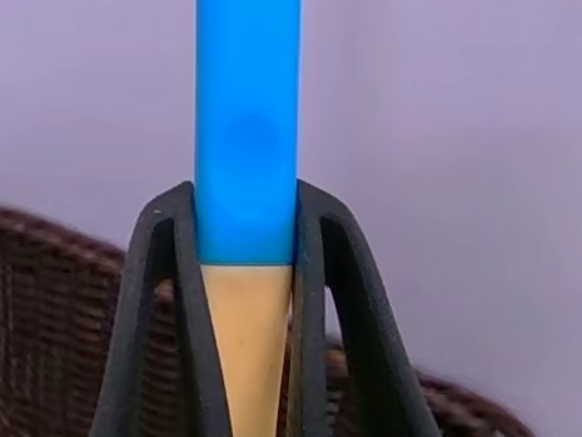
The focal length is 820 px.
Seen from the camera, pixel (556, 302) lies at a depth of 26.4 centimetres.
Between pixel (556, 302) and pixel (76, 227), the distance is 20.9 centimetres.
Checking pixel (452, 406) against pixel (76, 227), the one with less depth is pixel (452, 406).
Measured from the camera, pixel (125, 38) is 31.2 centimetres away.
Judging by eye, pixel (235, 244) is 12.8 centimetres from the camera.
